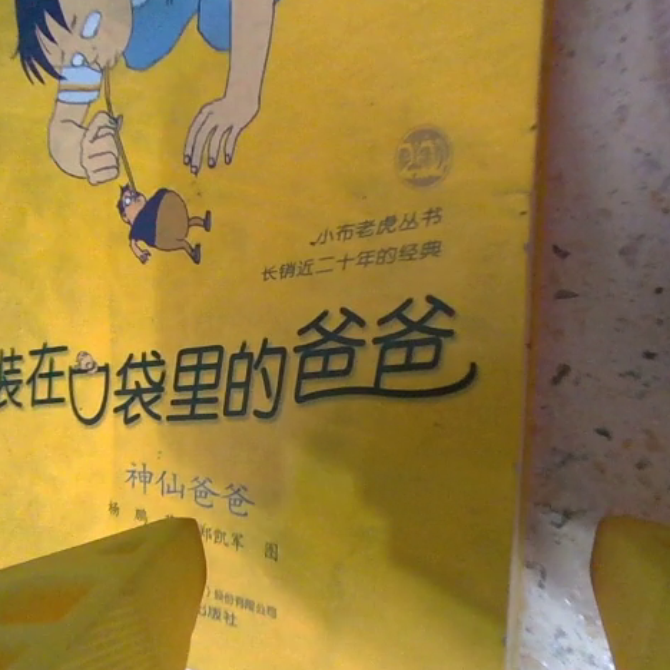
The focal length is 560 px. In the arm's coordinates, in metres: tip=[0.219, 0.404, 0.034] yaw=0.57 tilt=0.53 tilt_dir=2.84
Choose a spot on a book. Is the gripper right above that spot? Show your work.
Book: at (256, 348)
Where the gripper would land: (402, 541)
Error right in the image ≈ -0.029 m
Error up in the image ≈ 0.032 m
Image right, in the arm's axes = (cos(yaw), sin(yaw)) = (cos(0.57), sin(0.57)) = (0.842, 0.540)
Image up, in the arm's axes = (-sin(yaw), cos(yaw)) = (-0.540, 0.842)
Move = error right · image right + error up · image up = -0.029 · (0.842, 0.540) + 0.032 · (-0.540, 0.842) = (-0.042, 0.011) m
New position = tip + move = (0.219, 0.404) + (-0.042, 0.011) = (0.177, 0.415) m
Length of the move = √((-0.042)² + 0.011²) = 0.043 m
Lined up (within 0.02 m)? 0.043 ≥ 0.02, so no
